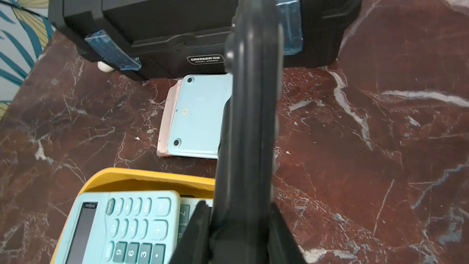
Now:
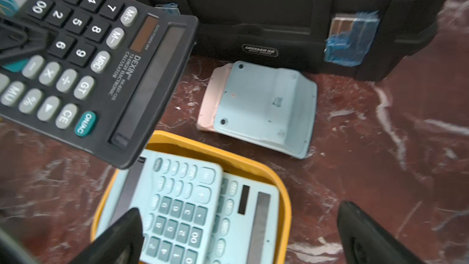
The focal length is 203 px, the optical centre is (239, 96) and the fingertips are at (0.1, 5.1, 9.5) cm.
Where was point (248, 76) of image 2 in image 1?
[198, 89]
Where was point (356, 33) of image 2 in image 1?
[283, 18]
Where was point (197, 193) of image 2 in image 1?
[153, 229]
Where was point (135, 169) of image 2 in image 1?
[86, 218]
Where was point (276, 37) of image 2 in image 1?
[213, 42]
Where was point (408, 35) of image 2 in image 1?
[334, 9]
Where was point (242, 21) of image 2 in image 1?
[174, 33]
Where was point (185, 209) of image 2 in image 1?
[141, 252]
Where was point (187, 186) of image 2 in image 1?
[141, 223]
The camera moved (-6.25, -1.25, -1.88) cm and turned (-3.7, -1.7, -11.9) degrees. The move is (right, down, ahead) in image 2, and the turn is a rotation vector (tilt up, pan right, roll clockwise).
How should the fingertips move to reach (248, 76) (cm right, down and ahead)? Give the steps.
Same point in image 1: (198, 89)
Lens distortion: small
Without the rotation = (198, 89) rotated by (3.7, 1.7, 11.9) degrees = (208, 68)
Disparity in x = 208 - 248 = -40 px
Pixels from centre = 208 - 239 = -31 px
Depth = (focal length · move right - pixels from centre · move ahead) / disparity = (203 · (-6.25) - (-31) · (-1.88)) / (-40) = (-1268.75 - 58.28) / (-40) = -1327.03 / (-40) = 33.2 cm
Right of the camera ≈ 1.5 cm
Down from the camera ≈ -3.0 cm
From the fingertips = (right, down, depth) - fingertips = (1.5, -3.0, 33.2) - (0.1, 5.1, 9.5) = (1.4, -8.1, 23.7) cm
Would the fingertips close on that exact spot? no
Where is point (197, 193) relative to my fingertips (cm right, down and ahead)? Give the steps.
Same point in image 1: (153, 229)
Lens distortion: small
Without the rotation = (153, 229) rotated by (3.7, 1.7, 11.9) degrees = (140, 191)
Disparity in x = 140 - 197 = -57 px
Pixels from centre = 140 - 239 = -99 px
Depth = (focal length · move right - pixels from centre · move ahead) / disparity = (203 · (-6.25) - (-99) · (-1.88)) / (-57) = (-1268.75 - 186.12) / (-57) = -1454.87 / (-57) = 25.5 cm
Right of the camera ≈ -5.3 cm
Down from the camera ≈ 11.4 cm
From the fingertips = (right, down, depth) - fingertips = (-5.3, 11.4, 25.5) - (0.1, 5.1, 9.5) = (-5.4, 6.3, 16.0) cm
Would the fingertips close on that exact spot? no
